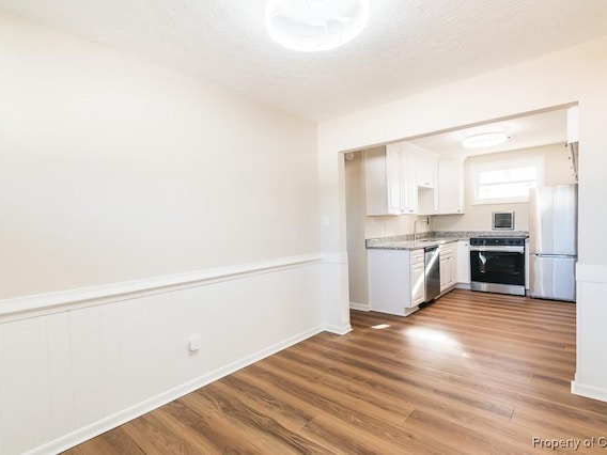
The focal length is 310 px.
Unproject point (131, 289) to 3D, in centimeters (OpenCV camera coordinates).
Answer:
(-113, 41, 206)

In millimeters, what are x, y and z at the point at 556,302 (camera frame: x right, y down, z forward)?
(3670, 1094, 4568)

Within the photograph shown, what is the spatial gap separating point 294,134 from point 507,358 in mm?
2920

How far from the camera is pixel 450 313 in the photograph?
4.16 meters

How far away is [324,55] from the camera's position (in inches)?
84.5

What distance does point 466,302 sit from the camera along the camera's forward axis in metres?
4.68

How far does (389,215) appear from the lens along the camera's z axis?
4.60 m

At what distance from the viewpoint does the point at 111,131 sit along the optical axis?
2015mm

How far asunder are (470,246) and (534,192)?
125cm

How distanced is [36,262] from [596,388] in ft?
11.6

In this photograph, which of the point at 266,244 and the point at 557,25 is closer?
the point at 557,25

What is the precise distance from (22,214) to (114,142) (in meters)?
0.65

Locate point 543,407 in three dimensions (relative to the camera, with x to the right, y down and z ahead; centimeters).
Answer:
(155, 116, 203)

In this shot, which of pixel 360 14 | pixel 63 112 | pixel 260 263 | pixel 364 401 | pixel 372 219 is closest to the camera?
pixel 360 14

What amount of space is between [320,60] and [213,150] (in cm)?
108

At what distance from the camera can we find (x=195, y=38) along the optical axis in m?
1.94

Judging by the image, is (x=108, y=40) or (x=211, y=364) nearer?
(x=108, y=40)

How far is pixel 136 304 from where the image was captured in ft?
6.89

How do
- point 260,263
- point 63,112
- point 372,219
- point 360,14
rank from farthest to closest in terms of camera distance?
1. point 372,219
2. point 260,263
3. point 63,112
4. point 360,14

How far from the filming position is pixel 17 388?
1644 mm

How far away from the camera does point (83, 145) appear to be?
6.22 ft

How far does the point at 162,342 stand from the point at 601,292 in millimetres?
2973

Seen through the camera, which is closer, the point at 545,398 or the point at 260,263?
the point at 545,398
